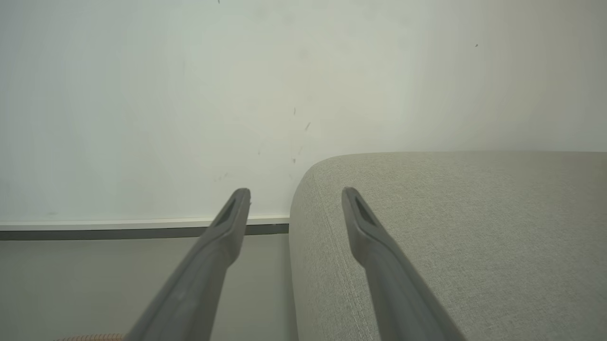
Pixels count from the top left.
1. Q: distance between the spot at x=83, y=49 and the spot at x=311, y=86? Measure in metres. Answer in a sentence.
From the spot at x=83, y=49 to the spot at x=311, y=86 it is 0.453 meters.
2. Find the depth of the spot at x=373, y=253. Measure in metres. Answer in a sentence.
The photo places the spot at x=373, y=253 at a depth of 0.077 meters.
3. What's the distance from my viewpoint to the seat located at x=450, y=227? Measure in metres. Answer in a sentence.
Looking through the camera, the seat located at x=450, y=227 is about 0.258 meters away.
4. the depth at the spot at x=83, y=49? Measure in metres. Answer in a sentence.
Looking through the camera, the spot at x=83, y=49 is about 0.417 meters away.
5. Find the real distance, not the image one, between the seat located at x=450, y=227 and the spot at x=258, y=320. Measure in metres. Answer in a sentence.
The 3D distance between the seat located at x=450, y=227 and the spot at x=258, y=320 comes to 0.434 meters.
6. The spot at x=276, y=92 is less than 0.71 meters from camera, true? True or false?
true
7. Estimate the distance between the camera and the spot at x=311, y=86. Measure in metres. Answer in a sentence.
The z-distance from the camera to the spot at x=311, y=86 is 0.504 meters.
